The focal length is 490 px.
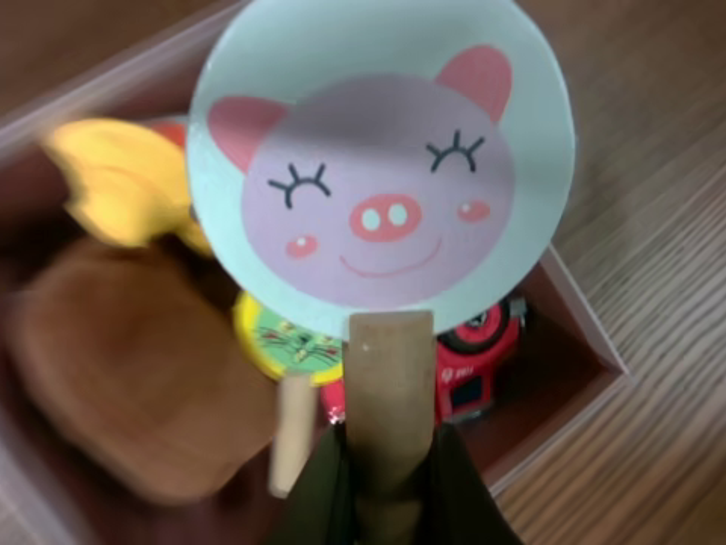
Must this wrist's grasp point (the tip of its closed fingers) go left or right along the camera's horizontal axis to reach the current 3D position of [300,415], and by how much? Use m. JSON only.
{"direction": "left", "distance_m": 0.029}

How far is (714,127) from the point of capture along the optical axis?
297mm

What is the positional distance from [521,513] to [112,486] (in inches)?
8.11

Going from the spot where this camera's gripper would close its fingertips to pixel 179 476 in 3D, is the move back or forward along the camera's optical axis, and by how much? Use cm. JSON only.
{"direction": "forward", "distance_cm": 7.7}

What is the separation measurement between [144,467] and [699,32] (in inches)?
15.17

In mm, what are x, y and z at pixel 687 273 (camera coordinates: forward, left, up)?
(289, -201, 0)

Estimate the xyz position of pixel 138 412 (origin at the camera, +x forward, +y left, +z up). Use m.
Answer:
(0.168, 0.075, -0.047)

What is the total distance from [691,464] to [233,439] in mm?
273

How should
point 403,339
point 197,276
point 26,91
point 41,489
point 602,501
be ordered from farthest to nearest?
point 602,501
point 26,91
point 197,276
point 41,489
point 403,339

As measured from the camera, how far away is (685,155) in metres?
0.293

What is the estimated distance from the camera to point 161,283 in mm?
183

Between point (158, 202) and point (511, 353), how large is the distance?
0.513 feet

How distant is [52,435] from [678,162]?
0.349 m

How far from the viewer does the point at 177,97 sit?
20.2cm

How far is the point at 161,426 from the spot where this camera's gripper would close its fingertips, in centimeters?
10.6

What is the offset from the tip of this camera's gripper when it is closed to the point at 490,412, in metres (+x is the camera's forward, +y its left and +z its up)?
(0.116, -0.051, -0.027)

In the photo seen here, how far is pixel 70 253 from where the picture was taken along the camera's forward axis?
17.9 cm

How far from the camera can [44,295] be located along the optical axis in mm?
171

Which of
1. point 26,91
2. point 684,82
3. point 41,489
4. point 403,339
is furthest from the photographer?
point 684,82

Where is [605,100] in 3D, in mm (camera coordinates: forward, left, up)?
(287, -147, 104)

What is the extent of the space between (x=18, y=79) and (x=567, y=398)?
0.288 meters

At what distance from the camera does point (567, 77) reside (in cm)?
28.5

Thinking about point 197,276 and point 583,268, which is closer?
point 197,276

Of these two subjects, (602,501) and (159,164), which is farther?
(602,501)

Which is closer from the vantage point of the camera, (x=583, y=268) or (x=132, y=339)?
(x=132, y=339)

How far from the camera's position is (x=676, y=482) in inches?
11.07

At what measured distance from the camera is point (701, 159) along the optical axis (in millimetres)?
295
